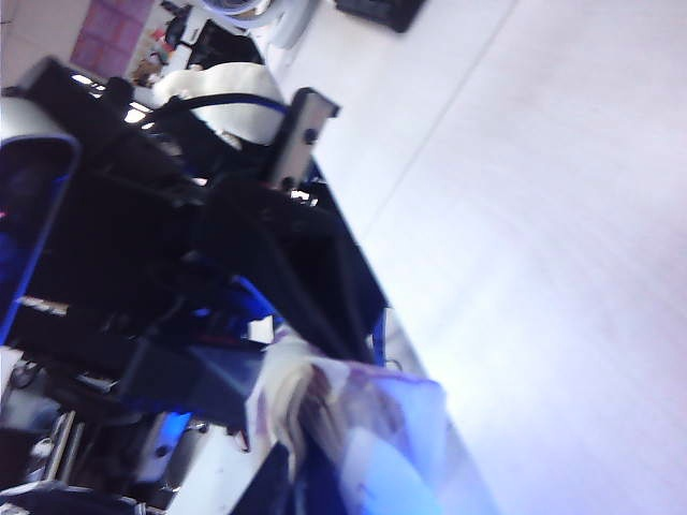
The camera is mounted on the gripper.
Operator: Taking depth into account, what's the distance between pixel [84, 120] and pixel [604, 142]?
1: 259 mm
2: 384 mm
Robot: 1
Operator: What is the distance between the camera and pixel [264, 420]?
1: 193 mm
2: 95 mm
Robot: 2
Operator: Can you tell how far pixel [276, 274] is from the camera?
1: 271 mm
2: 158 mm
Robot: 2
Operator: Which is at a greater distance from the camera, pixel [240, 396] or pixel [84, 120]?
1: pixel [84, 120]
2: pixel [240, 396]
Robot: 1
